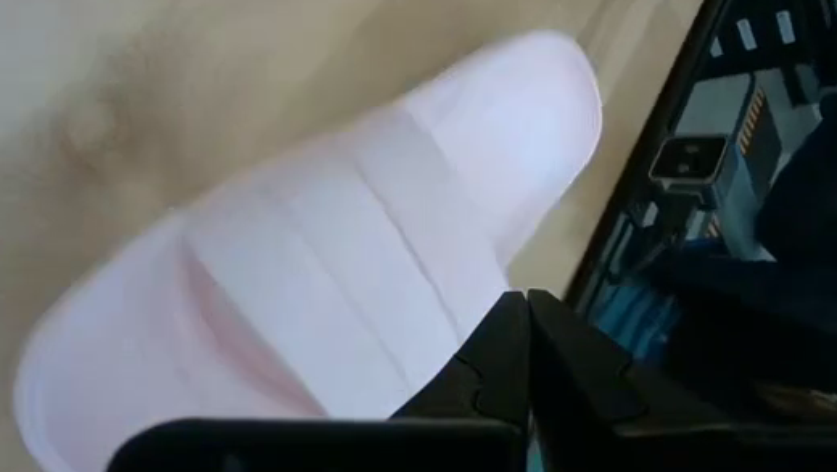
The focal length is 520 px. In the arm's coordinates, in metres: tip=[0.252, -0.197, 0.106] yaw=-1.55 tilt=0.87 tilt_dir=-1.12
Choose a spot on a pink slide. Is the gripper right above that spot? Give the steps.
Pink slide: at (290, 303)
Spot straight below the gripper: (363, 288)
Gap right in the picture ≈ -0.019 m
Gap up in the picture ≈ -0.003 m
Picture right, in the arm's axes = (cos(yaw), sin(yaw)) = (cos(-1.55), sin(-1.55)) = (0.021, -1.000)
Picture up, in the arm's axes = (-sin(yaw), cos(yaw)) = (1.000, 0.021)
Move = gap right × picture right + gap up × picture up = -0.019 × (0.021, -1.000) + (-0.003) × (1.000, 0.021) = (-0.003, 0.019) m
New position = tip + move = (0.252, -0.197) + (-0.003, 0.019) = (0.249, -0.178) m
Length of the move = √((-0.003)² + 0.019²) = 0.019 m
Lined up (within 0.02 m)? 0.019 < 0.02, so yes
